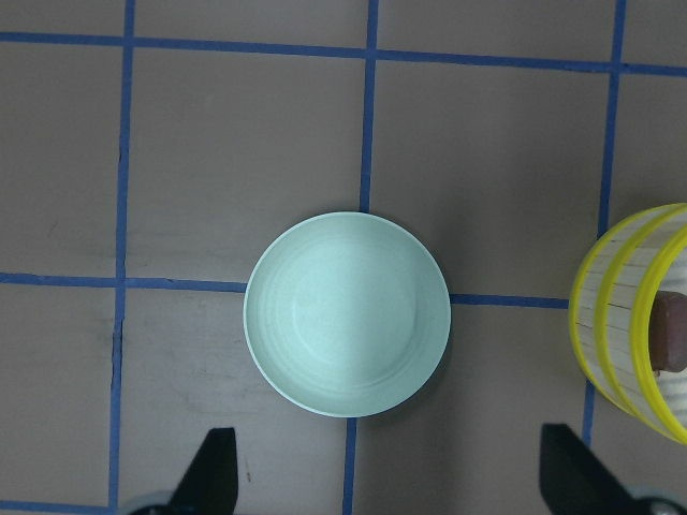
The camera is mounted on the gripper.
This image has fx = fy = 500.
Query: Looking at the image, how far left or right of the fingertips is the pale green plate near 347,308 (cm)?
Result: 1.2 cm left
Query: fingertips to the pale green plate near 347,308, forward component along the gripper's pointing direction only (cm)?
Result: ~34.2 cm
